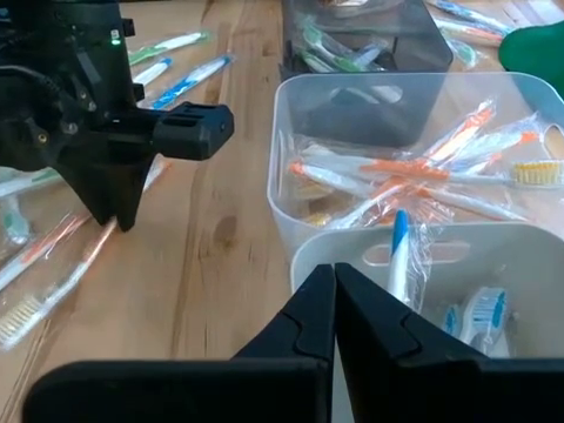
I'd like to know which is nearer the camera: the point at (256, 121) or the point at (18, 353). the point at (18, 353)
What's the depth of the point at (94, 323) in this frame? 25.3 centimetres
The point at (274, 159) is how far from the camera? 23.8 centimetres
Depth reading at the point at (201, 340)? 24.1 centimetres
